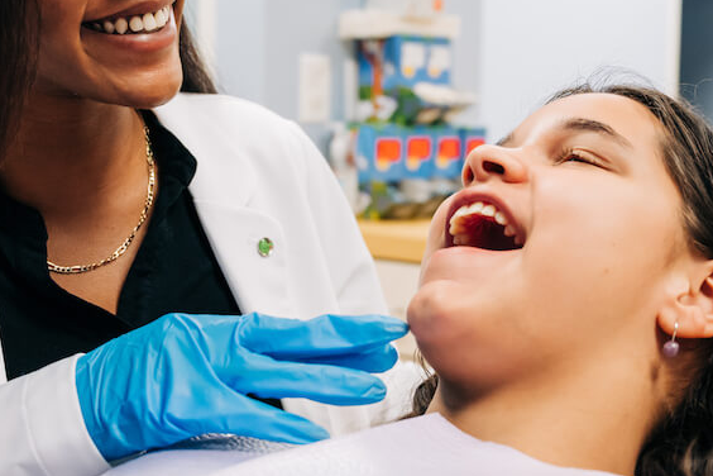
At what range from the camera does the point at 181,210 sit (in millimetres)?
1217

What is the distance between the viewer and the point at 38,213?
1098 mm

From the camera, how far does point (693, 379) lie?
42.4 inches

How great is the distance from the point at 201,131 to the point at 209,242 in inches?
5.6

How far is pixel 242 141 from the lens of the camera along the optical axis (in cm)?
131

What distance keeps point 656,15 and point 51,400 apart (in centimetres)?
452

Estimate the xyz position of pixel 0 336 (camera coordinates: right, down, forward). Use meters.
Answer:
(-0.34, 0.09, 1.06)

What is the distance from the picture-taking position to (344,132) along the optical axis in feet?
8.45

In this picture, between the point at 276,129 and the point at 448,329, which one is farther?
the point at 276,129

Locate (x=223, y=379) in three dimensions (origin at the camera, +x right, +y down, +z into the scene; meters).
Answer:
(-0.11, 0.11, 0.89)

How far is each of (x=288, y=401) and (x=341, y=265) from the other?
0.26 metres

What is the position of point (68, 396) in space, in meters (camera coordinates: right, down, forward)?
(-0.22, 0.12, 0.83)

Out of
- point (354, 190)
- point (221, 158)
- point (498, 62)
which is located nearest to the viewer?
point (221, 158)

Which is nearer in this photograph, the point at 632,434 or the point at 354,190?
the point at 632,434

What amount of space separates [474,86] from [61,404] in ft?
6.84

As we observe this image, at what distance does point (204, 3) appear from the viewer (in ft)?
11.7

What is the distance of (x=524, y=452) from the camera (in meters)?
0.98

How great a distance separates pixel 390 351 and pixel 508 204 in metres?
0.18

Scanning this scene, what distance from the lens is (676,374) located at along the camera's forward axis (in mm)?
1065

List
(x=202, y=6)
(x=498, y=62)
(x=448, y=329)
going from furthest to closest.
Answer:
(x=498, y=62) > (x=202, y=6) > (x=448, y=329)

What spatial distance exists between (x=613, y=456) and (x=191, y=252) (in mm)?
486

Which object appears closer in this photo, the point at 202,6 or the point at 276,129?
the point at 276,129

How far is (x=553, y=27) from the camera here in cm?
478
